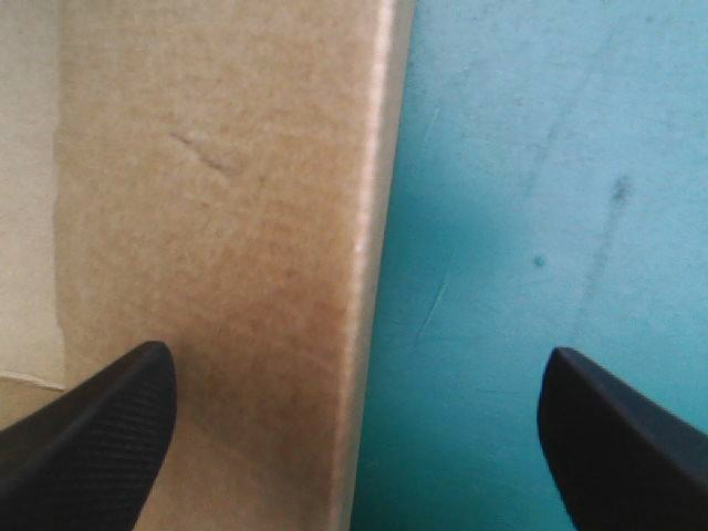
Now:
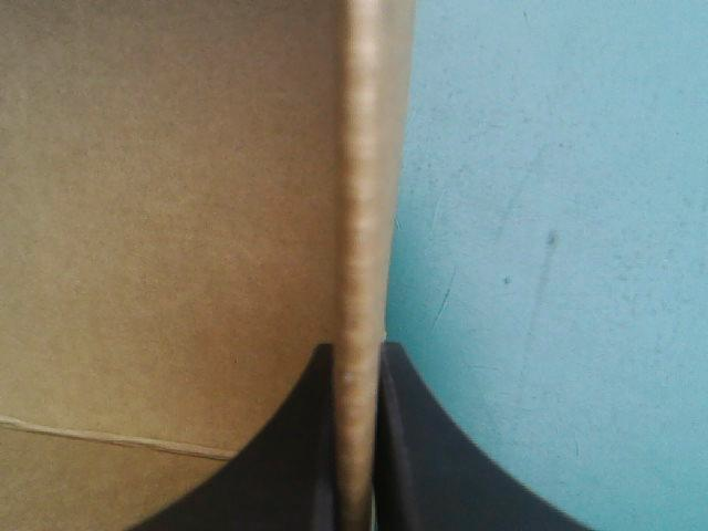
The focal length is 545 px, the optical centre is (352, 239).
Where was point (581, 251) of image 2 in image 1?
[667, 211]
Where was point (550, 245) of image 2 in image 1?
[616, 201]
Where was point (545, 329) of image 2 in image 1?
[597, 334]
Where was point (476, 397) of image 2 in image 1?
[484, 433]
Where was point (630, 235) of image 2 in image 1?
out of view
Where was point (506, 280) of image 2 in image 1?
[538, 261]
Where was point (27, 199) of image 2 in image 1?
out of view
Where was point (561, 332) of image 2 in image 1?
[622, 339]
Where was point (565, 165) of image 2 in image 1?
[656, 56]
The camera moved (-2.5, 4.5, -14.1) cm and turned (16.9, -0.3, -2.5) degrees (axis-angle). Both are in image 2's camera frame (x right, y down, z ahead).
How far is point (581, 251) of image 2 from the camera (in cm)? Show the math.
Same point in image 1: (667, 211)
Lens distortion: small
With the camera's turn undone = (667, 211) rotated by (-16.9, 0.3, 2.5) degrees = (679, 389)
Disparity in y = 389 − 251 = 138 px
Pixels from centre = 389 − 239 = 150 px
Depth = (focal length × move down − pixels from centre × move ahead) / disparity = (545 × 4.5 − 150 × (-14.1)) / 138 = (2452.5 − (-2115)) / 138 = 4567.5 / 138 = 33.1 cm
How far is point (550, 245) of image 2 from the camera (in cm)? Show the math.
Same point in image 1: (616, 201)
Lens distortion: small
With the camera's turn undone = (616, 201) rotated by (-16.9, 0.3, 2.5) degrees = (625, 376)
Disparity in y = 376 − 245 = 131 px
Pixels from centre = 376 − 239 = 137 px
Depth = (focal length × move down − pixels from centre × move ahead) / disparity = (545 × 4.5 − 137 × (-14.1)) / 131 = (2452.5 − (-1931.7)) / 131 = 4384.2 / 131 = 33.5 cm
